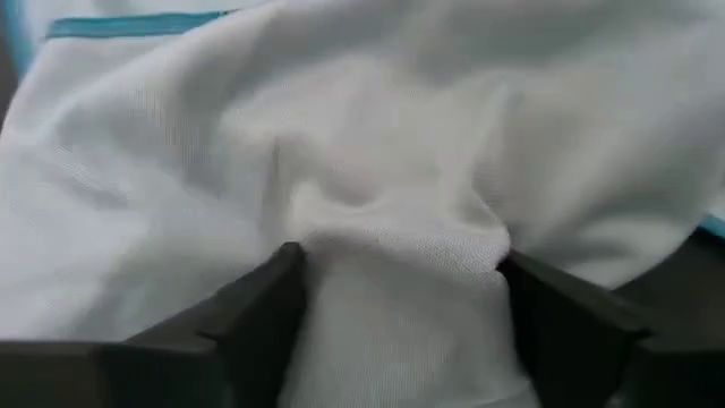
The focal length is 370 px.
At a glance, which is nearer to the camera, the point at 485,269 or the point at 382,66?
the point at 485,269

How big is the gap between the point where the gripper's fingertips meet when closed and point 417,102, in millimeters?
55

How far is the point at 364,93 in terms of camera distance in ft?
0.394

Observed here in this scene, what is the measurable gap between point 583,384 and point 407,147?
0.075 m

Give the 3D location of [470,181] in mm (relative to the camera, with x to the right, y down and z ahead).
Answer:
(30, -7, 105)

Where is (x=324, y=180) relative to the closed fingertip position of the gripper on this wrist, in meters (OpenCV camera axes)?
(-0.022, -0.027, 0.001)

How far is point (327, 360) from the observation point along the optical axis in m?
0.093

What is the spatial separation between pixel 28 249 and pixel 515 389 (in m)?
0.146

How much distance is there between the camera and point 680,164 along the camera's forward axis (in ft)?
0.344

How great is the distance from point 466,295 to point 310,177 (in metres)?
0.056

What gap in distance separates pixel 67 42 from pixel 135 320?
102 millimetres

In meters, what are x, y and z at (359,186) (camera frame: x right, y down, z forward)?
(-0.002, -0.006, 0.108)

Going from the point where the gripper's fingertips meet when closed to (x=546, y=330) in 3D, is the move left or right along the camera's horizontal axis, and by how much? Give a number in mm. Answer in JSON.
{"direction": "right", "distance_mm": 30}

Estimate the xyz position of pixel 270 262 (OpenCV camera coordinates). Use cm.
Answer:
(-2.4, 1.4, 9.4)

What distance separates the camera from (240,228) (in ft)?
0.368

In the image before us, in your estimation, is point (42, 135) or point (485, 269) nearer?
point (485, 269)

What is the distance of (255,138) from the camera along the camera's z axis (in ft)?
0.376

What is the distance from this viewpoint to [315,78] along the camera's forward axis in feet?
0.402

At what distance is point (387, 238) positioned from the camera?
9.4 cm

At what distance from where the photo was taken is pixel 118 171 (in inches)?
4.65

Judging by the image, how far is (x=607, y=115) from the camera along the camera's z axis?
11.3 centimetres

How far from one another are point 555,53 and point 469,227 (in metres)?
0.069

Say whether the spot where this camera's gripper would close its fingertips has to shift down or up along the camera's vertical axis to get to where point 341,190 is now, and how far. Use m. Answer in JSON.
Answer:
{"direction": "up", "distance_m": 0.024}

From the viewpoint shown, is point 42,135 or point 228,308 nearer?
point 228,308

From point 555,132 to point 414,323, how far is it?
7.3 centimetres
